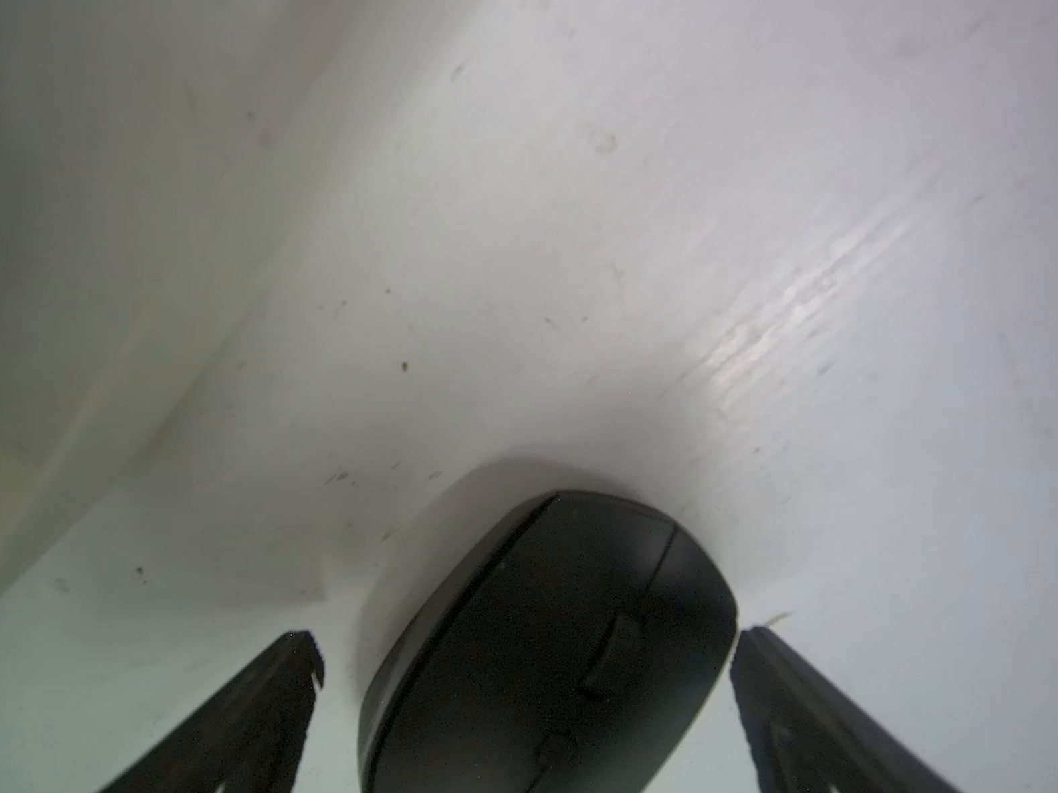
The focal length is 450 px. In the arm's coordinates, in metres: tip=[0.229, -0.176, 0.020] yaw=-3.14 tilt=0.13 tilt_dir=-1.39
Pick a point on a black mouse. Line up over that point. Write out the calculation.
Black mouse: pixel (542, 683)
Where the gripper would land: (529, 649)
Offset right in the image ≈ 0.003 m
Offset up in the image ≈ -0.005 m
Image right, in the arm's axes = (cos(yaw), sin(yaw)) = (cos(-3.14), sin(-3.14)) = (-1.000, -0.002)
Image up, in the arm's axes = (-sin(yaw), cos(yaw)) = (0.002, -1.000)
Move = offset right · image right + offset up · image up = 0.003 · (-1.000, -0.002) + (-0.005) · (0.002, -1.000) = (-0.003, 0.005) m
Goal = tip + move = (0.229, -0.176) + (-0.003, 0.005) = (0.226, -0.171) m
Length of the move = √((-0.003)² + 0.005²) = 0.006 m
Lined up before the move (within 0.02 m)? 0.006 < 0.02, so yes
